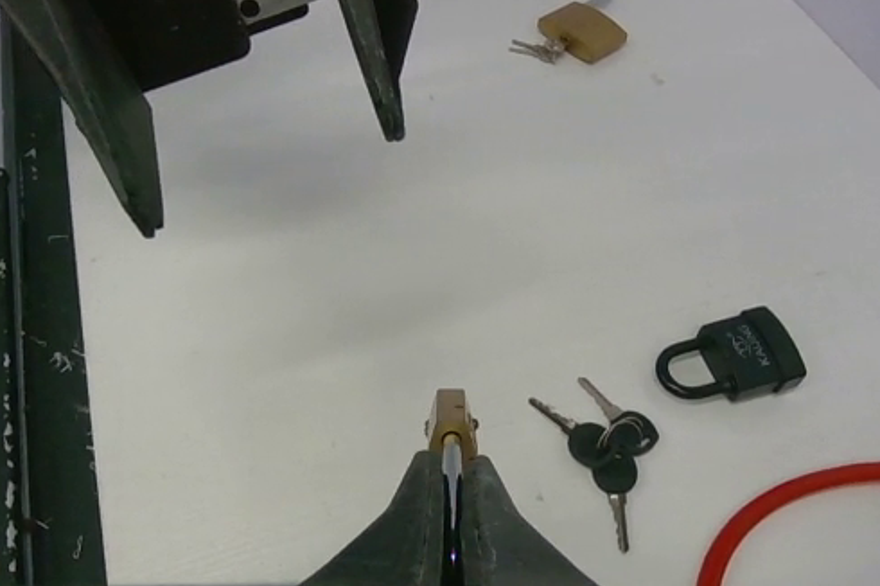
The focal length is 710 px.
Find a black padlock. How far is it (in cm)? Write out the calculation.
Position in the image: (751, 355)
Edge pixels: (663, 387), (791, 340)
Span in pixels = sqrt((791 - 663)**2 + (387 - 340)**2) = 136 px
Physical span ~ 8.7 cm
Distance from the camera = focal length * physical span / span in pixels = 710 * 8.7 / 136 = 45.4 cm
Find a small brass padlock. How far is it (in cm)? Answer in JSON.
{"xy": [580, 31], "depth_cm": 63.0}
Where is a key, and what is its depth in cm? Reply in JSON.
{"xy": [631, 432], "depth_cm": 42.3}
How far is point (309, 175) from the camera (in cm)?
52.9
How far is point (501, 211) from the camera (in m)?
0.525
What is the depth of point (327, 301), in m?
0.469
